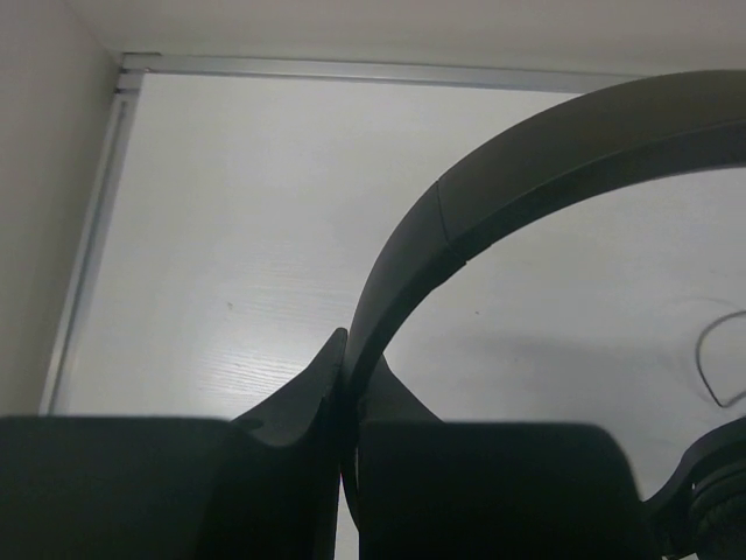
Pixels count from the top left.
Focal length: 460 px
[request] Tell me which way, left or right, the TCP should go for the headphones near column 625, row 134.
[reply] Hmm, right.
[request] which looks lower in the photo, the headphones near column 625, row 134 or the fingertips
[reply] The fingertips are lower in the photo.
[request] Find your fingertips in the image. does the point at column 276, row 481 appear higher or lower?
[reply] In the image, the point at column 276, row 481 appears lower than the fingertips.
